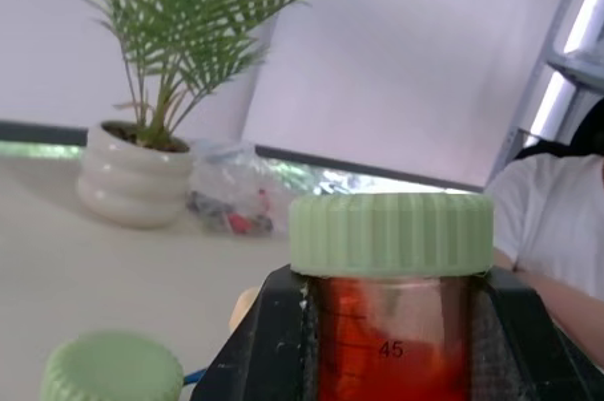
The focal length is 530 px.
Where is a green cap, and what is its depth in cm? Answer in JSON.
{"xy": [113, 384], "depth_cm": 13.4}
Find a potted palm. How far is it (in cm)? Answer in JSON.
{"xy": [184, 16], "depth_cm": 42.3}
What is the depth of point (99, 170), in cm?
46.9
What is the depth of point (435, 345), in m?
0.083
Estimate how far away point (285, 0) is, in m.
0.455
